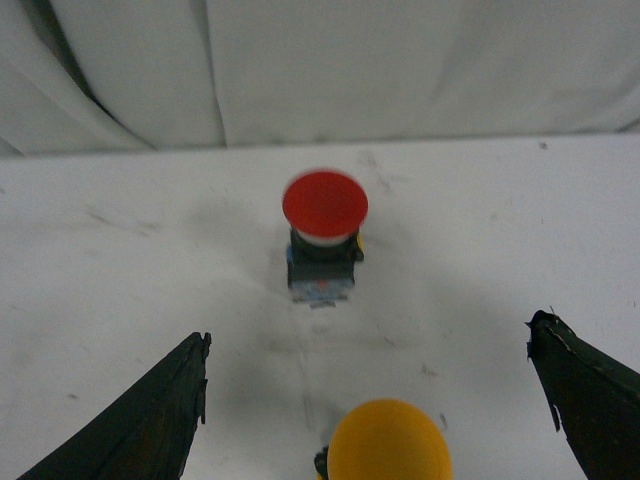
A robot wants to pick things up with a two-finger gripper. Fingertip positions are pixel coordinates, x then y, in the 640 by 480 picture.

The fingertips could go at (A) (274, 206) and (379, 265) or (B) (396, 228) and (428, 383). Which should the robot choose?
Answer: A

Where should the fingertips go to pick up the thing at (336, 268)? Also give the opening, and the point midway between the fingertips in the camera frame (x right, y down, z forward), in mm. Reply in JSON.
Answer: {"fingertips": [[261, 231], [382, 243]], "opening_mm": 61, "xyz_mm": [0, -3, 200]}

